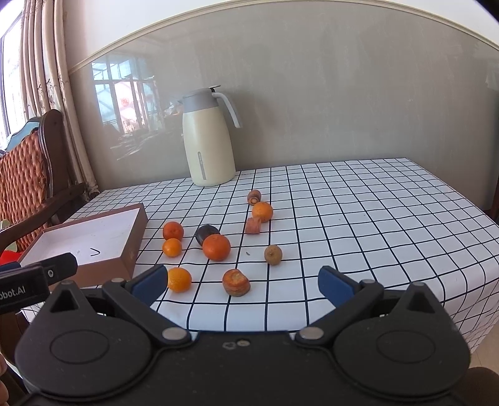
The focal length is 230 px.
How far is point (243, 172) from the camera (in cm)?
71.9
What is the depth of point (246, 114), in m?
0.678
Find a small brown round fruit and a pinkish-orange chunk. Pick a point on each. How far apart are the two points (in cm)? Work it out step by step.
Small brown round fruit: pixel (273, 255), depth ≈ 31.9 cm
Pinkish-orange chunk: pixel (253, 225), depth ≈ 39.6 cm
Difference across the image ≈ 4.4 cm
Depth difference = 39.6 − 31.9 = 7.7 cm
Straight-line distance = √(difference across the image² + depth difference²) = √(4.4² + 7.7²) = 8.9 cm
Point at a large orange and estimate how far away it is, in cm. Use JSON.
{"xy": [216, 247], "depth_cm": 33.9}
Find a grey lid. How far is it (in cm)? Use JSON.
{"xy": [199, 101], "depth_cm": 55.5}
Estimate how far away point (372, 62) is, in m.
0.538
